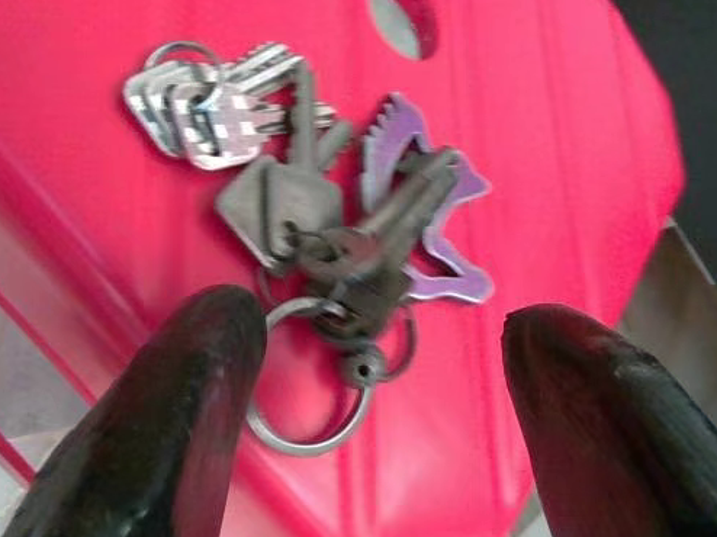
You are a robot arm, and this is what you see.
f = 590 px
Operator: What's the depth to the keys seen at (x=317, y=238)? [centimeters] Leave out the unit.
Robot: 13.1
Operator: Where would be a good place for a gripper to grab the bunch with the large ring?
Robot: By the large metal ring
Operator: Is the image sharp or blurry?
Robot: The image is somewhat blurry, with soft edges and little fine detail.
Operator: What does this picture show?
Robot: Two bunches of keys, one with a purple animal-shaped piece beside it, lie on a bright pinkish-red plastic surface between two dark gripper fingers.
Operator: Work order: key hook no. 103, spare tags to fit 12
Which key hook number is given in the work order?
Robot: No. 103
